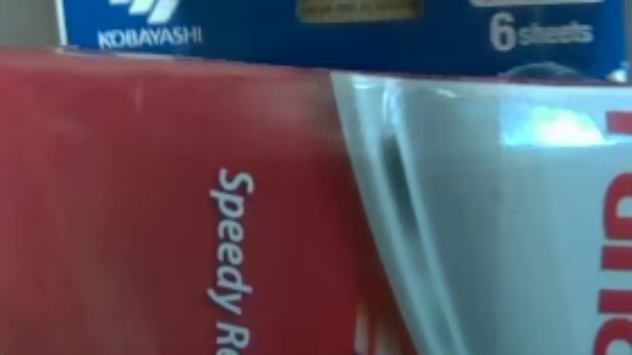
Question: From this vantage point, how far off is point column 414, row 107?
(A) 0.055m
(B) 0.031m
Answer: (A)

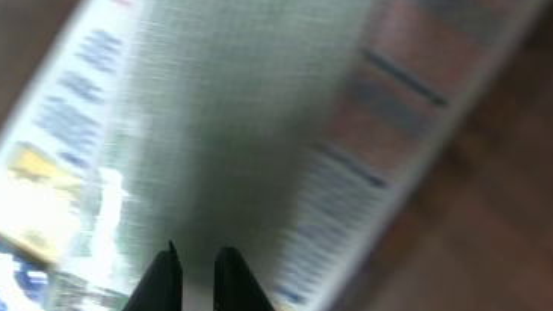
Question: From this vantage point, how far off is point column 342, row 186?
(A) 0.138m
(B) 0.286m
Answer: (A)

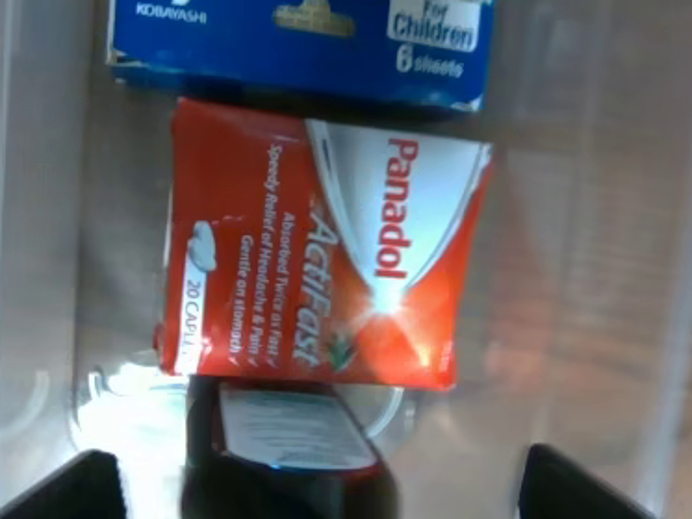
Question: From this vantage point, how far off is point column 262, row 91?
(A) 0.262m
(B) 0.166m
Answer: (B)

